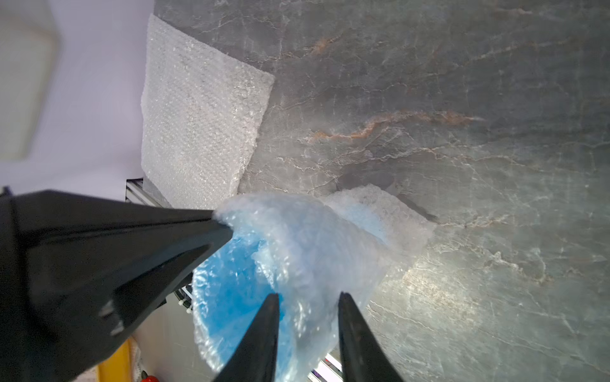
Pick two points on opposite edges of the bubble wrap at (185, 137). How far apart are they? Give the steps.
True size ≈ 29.0 cm
Edge pixels: (167, 199), (212, 48)
Size in pixels = √((212 − 167)² + (199 − 48)²) = 158 px
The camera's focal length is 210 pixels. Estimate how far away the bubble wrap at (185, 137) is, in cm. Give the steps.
Distance from the camera = focal length × true size / size in pixels = 210 × 29.0 / 158 = 38.5 cm
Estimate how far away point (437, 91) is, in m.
0.20
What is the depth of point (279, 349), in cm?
9.4
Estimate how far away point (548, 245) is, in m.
0.17
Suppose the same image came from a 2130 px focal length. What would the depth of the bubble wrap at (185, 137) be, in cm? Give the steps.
Distance from the camera = focal length × true size / size in pixels = 2130 × 29.0 / 158 = 390.9 cm
